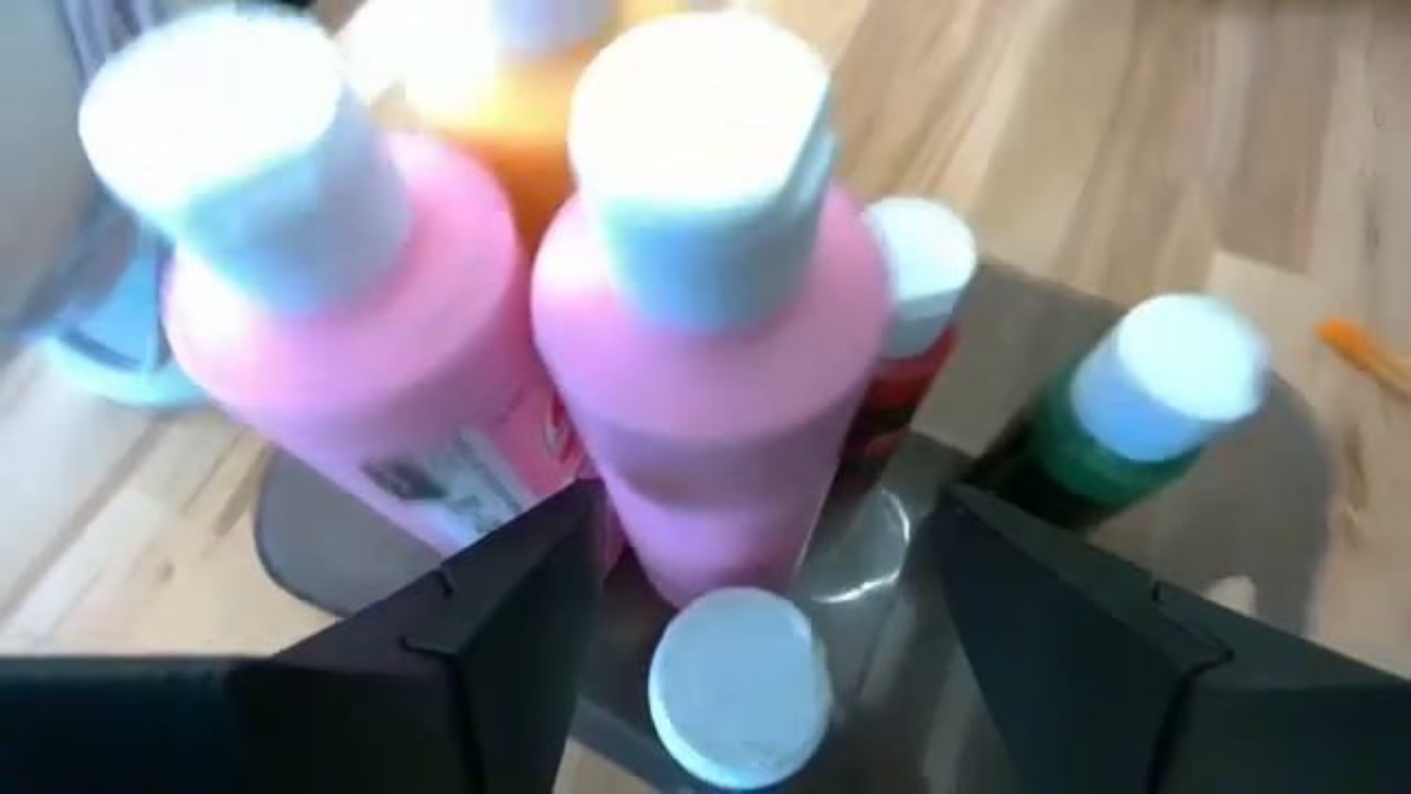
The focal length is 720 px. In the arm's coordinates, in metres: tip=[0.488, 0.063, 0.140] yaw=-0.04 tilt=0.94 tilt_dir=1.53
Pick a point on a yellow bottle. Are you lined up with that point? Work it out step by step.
Yellow bottle: at (501, 56)
Going straight down, the gripper lands at: (776, 527)
Error right in the picture ~ -0.041 m
Error up in the picture ~ 0.058 m
Picture right, in the arm's axes = (cos(yaw), sin(yaw)) = (cos(-0.04), sin(-0.04)) = (0.999, -0.040)
Picture up, in the arm's axes = (-sin(yaw), cos(yaw)) = (0.040, 0.999)
Move = error right * picture right + error up * picture up = -0.041 * (0.999, -0.040) + 0.058 * (0.040, 0.999) = (-0.039, 0.060) m
Target = tip + move = (0.488, 0.063) + (-0.039, 0.060) = (0.449, 0.123) m
Length of the move = sqrt((-0.039)**2 + 0.060**2) = 0.072 m
Lined up (within 0.02 m)? 0.072 >= 0.02, so no
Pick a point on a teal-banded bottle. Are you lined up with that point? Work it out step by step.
Teal-banded bottle: at (1110, 433)
Going straight down, the gripper lands at: (776, 527)
Error right in the picture ~ 0.071 m
Error up in the picture ~ 0.030 m
Picture right, in the arm's axes = (cos(yaw), sin(yaw)) = (cos(-0.04), sin(-0.04)) = (0.999, -0.040)
Picture up, in the arm's axes = (-sin(yaw), cos(yaw)) = (0.040, 0.999)
Move = error right * picture right + error up * picture up = 0.071 * (0.999, -0.040) + 0.030 * (0.040, 0.999) = (0.072, 0.027) m
Target = tip + move = (0.488, 0.063) + (0.072, 0.027) = (0.560, 0.090) m
Length of the move = sqrt(0.072**2 + 0.027**2) = 0.077 m
Lined up (within 0.02 m)? 0.077 >= 0.02, so no
